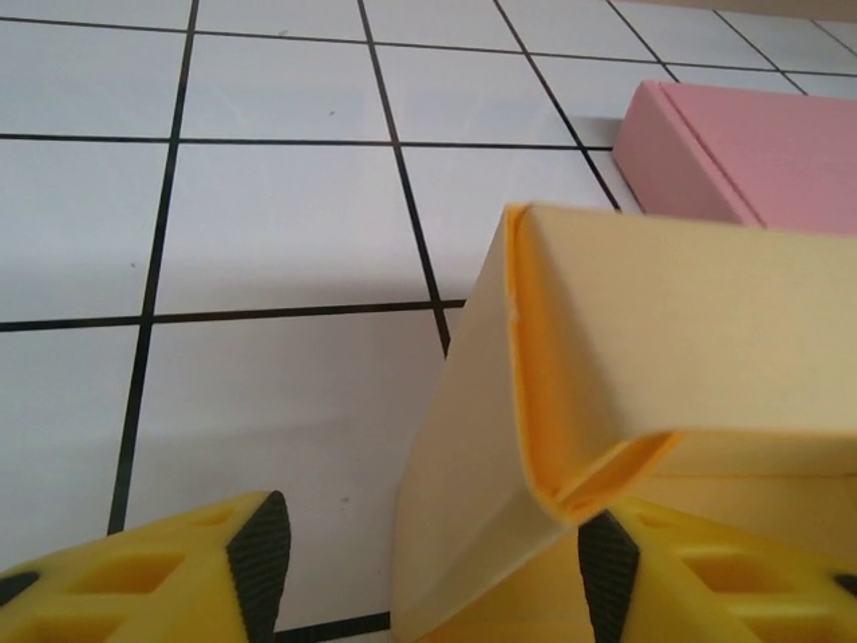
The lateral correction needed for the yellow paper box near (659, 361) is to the right.
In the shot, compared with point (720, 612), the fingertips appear higher.
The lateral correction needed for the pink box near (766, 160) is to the right.
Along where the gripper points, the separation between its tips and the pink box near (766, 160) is 0.157 m.
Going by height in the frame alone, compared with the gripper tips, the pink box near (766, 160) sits higher.
